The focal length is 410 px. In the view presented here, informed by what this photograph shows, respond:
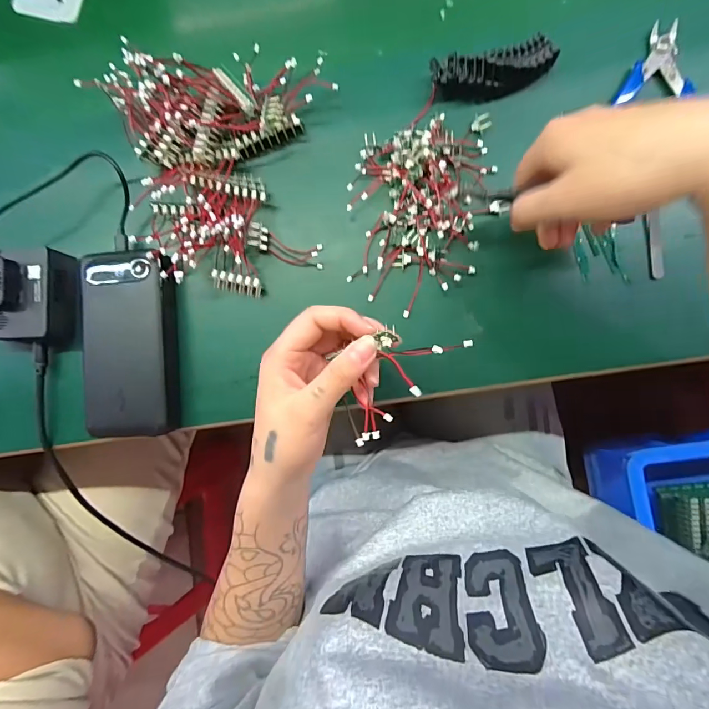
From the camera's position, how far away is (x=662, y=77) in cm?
32.7

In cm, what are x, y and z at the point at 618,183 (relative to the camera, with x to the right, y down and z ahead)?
(13.5, -8.7, 20.7)

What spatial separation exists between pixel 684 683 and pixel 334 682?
16.0 centimetres

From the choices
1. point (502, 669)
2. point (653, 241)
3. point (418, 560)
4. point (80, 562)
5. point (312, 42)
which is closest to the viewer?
point (502, 669)

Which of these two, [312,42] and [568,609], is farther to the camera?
[312,42]

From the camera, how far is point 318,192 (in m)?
0.363

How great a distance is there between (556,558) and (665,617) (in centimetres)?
5.9

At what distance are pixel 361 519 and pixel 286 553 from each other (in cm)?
10.2

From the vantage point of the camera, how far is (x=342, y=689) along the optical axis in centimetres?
20.3

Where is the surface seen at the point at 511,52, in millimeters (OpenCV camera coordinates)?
(123, -237, 319)

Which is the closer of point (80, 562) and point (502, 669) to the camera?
point (502, 669)

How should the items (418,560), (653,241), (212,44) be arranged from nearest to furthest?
1. (418,560)
2. (653,241)
3. (212,44)

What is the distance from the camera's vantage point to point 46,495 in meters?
0.524

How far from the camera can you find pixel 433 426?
0.490 meters

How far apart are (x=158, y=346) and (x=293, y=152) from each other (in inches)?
8.18

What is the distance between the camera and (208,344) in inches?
15.04

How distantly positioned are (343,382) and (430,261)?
149 millimetres

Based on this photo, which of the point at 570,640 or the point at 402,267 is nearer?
the point at 570,640

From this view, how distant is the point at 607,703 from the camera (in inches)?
7.32

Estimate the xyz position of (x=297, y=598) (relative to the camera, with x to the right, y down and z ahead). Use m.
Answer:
(-0.048, 0.204, 0.339)

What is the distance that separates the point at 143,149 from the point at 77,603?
50.9cm

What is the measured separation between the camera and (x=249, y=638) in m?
0.319

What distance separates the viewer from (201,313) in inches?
14.80
